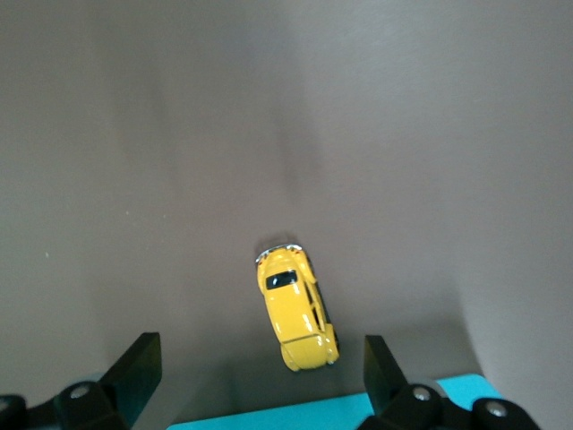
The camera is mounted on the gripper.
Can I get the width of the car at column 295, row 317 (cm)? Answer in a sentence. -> The width of the car at column 295, row 317 is 4.5 cm.
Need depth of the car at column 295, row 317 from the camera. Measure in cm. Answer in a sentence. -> From the lens, the car at column 295, row 317 is about 27.4 cm away.
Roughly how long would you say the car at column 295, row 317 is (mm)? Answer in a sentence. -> At full length, the car at column 295, row 317 measures close to 103 mm.
